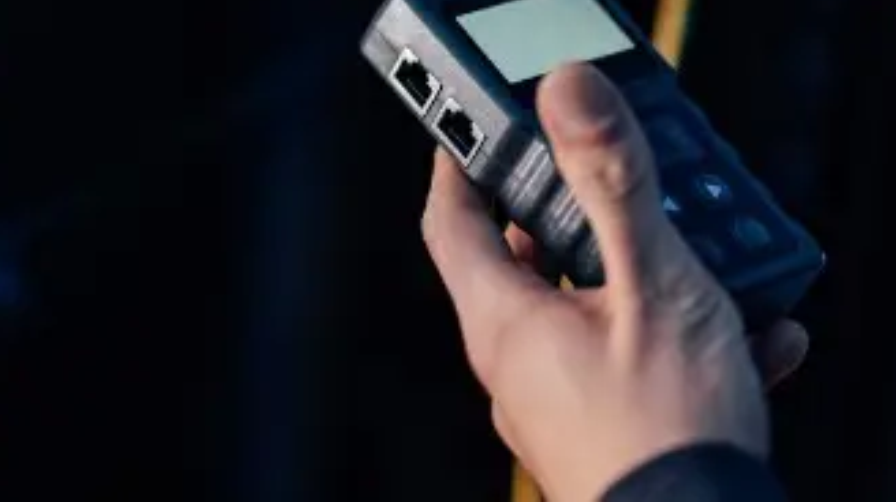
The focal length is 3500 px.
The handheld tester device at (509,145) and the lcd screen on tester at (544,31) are 4.3 cm apart.
